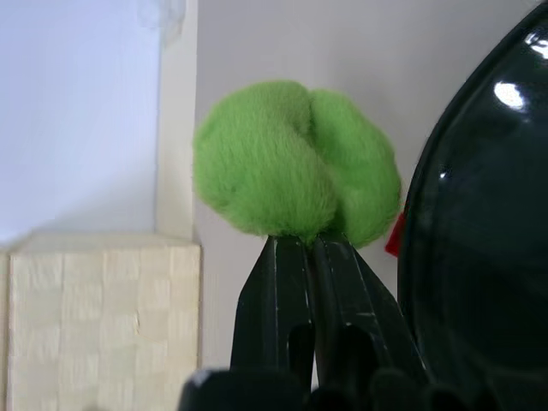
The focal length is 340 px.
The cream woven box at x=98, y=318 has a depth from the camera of thirty-two centimetres.
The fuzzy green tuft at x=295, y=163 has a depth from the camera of nine centimetres.
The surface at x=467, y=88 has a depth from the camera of thirteen centimetres.
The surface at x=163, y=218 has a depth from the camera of fifty-one centimetres.
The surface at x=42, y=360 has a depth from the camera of thirty centimetres.
